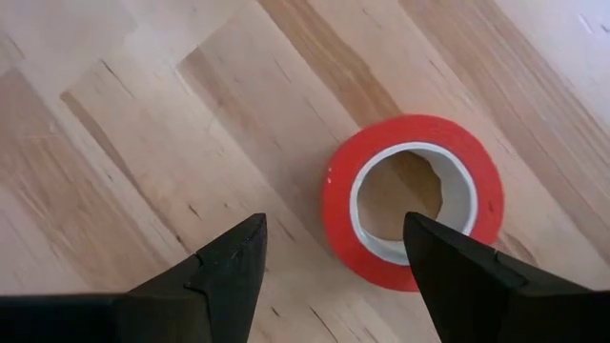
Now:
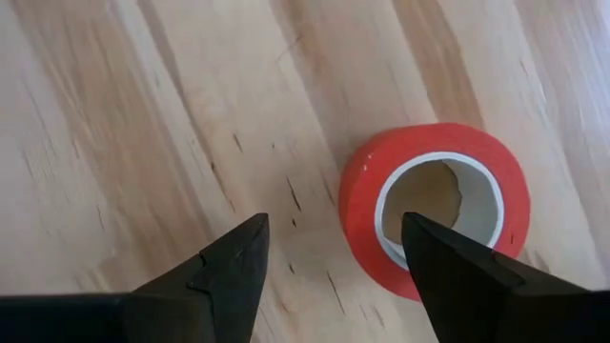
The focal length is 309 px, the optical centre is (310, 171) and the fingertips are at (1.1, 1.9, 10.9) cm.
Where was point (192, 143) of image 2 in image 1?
[154, 223]
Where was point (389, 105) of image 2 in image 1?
[318, 136]
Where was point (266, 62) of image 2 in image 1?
[198, 134]
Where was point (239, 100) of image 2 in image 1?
[184, 173]
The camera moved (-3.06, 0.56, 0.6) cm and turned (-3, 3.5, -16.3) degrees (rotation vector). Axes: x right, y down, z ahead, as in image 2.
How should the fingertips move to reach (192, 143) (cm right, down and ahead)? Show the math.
Match in image 1: (154, 223)
Lens distortion: small
Corrected for the turn = (154, 223) rotated by (3, -3.5, 16.3) degrees = (124, 158)
Parallax in x = 124 - 192 = -68 px
Pixels from centre = 124 - 310 = -186 px
Depth = (focal length * move right - pixels from centre * move ahead) / parallax = (309 * (-3.06) - (-186) * 0.6) / (-68) = (-945.54 - (-111.6)) / (-68) = -833.94 / (-68) = 12.3 cm
Right of the camera = (x - centre x) * depth / focal length = (192 - 310) * 12.3 / 309 = -4.7 cm
Down from the camera = (y - centre y) * depth / focal length = (143 - 171) * 12.3 / 309 = -1.1 cm
Offset = (right, down, depth) - fingertips = (-4.7, -1.1, 12.3) - (1.1, 1.9, 10.9) = (-5.8, -3.0, 1.4) cm
Between the fingers? no
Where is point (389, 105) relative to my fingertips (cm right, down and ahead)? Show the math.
Match in image 1: (318, 136)
Lens distortion: small
Corrected for the turn = (318, 136) rotated by (3, -3.5, 16.3) degrees = (311, 121)
Parallax in x = 311 - 389 = -78 px
Pixels from centre = 311 - 310 = 1 px
Depth = (focal length * move right - pixels from centre * move ahead) / parallax = (309 * (-3.06) - 1 * 0.6) / (-78) = (-945.54 - 0.6) / (-78) = -946.14 / (-78) = 12.1 cm
Right of the camera = (x - centre x) * depth / focal length = (389 - 310) * 12.1 / 309 = 3.1 cm
Down from the camera = (y - centre y) * depth / focal length = (105 - 171) * 12.1 / 309 = -2.6 cm
Offset = (right, down, depth) - fingertips = (3.1, -2.6, 12.1) - (1.1, 1.9, 10.9) = (2.0, -4.5, 1.2) cm
Between the fingers? no
